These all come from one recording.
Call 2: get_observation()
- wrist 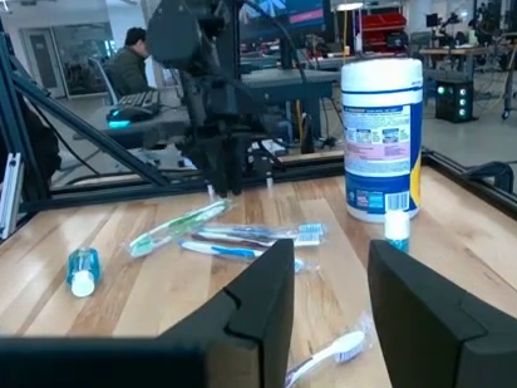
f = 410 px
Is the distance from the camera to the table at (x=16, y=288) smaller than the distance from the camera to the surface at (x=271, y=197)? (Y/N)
Y

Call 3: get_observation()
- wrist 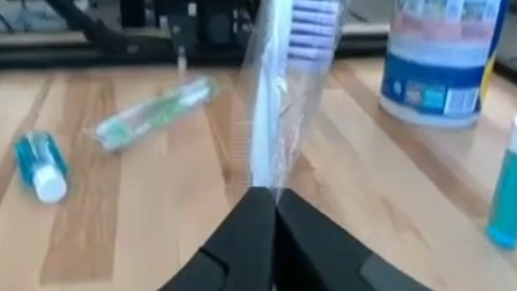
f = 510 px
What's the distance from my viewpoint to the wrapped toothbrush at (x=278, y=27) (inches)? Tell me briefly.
The depth is 4.7 inches.

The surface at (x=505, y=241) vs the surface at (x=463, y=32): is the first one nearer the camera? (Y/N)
Y

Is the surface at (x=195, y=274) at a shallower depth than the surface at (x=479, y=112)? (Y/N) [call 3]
Y

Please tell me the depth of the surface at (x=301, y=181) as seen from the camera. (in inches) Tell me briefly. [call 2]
It's roughly 30.3 inches from the lens.

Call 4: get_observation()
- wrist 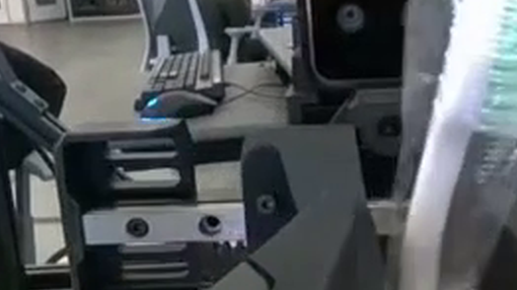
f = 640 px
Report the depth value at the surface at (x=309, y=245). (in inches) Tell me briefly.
Estimated at 3.2 inches.

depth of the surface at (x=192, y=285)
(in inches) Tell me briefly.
Estimated at 7.9 inches.

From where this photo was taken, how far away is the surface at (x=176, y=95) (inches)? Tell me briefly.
The surface at (x=176, y=95) sits about 43.2 inches away.

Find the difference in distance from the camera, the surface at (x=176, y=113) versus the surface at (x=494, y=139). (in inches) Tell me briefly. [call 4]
By about 39.4 inches.

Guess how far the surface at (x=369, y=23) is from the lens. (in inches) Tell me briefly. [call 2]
That's 193.1 inches.

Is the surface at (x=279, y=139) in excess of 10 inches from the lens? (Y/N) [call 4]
N

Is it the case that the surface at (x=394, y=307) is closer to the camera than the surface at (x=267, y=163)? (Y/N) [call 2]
Y

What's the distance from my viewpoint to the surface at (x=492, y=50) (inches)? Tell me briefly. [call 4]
The depth is 2.9 inches.

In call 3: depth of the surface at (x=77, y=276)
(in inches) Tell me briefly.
The camera is 12.6 inches from the surface at (x=77, y=276).

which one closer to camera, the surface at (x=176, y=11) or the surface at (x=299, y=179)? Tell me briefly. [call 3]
The surface at (x=299, y=179).

